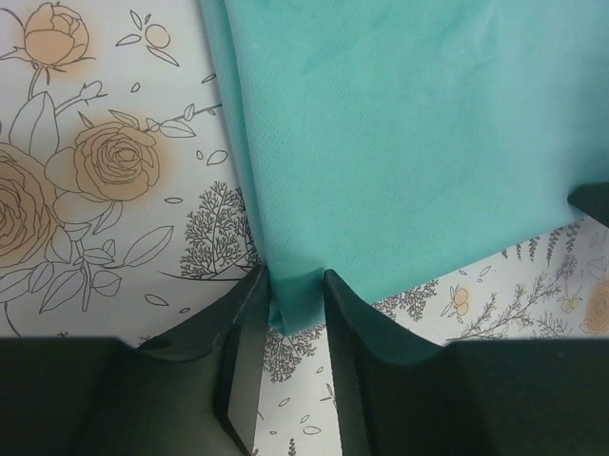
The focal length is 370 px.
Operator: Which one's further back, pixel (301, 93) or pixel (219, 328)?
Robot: The farther one is pixel (301, 93).
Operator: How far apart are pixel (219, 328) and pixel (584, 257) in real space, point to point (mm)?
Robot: It comes to 274 millimetres.
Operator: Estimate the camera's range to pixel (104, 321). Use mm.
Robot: Close to 130 millimetres.
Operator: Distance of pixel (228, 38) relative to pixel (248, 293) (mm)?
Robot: Straight line: 88 millimetres.
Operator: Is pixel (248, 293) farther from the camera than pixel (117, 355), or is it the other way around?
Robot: pixel (248, 293)
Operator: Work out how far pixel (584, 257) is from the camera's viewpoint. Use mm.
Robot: Approximately 254 millimetres.
